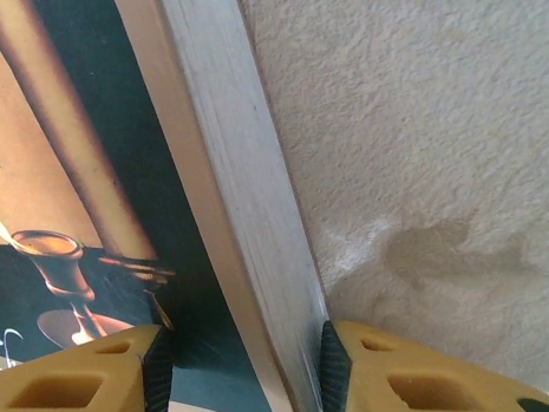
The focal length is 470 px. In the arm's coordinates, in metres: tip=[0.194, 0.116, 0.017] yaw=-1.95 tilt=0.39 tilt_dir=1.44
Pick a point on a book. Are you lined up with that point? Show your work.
Book: pixel (10, 132)
Where the gripper would land: (246, 344)
Offset right in the image ≈ -0.038 m
Offset up in the image ≈ 0.045 m
Image right, in the arm's axes = (cos(yaw), sin(yaw)) = (cos(-1.95), sin(-1.95)) = (-0.370, -0.929)
Image up, in the arm's axes = (-sin(yaw), cos(yaw)) = (0.929, -0.370)
Move = offset right * image right + offset up * image up = -0.038 * (-0.370, -0.929) + 0.045 * (0.929, -0.370) = (0.056, 0.019) m
Target = tip + move = (0.194, 0.116) + (0.056, 0.019) = (0.250, 0.135) m
Length of the move = sqrt(0.056^2 + 0.019^2) = 0.059 m
Lined up (within 0.02 m)? 0.059 >= 0.02, so no
